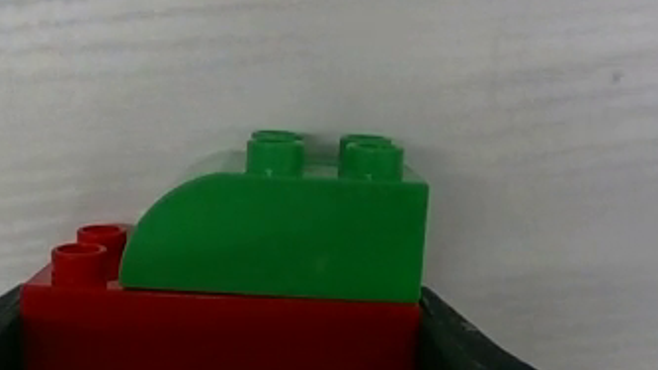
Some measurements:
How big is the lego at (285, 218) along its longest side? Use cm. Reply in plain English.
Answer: It measures roughly 4.2 cm.
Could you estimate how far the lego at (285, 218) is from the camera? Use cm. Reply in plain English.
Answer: 11.7 cm.
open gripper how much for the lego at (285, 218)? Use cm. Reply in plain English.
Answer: 2.6 cm or so.
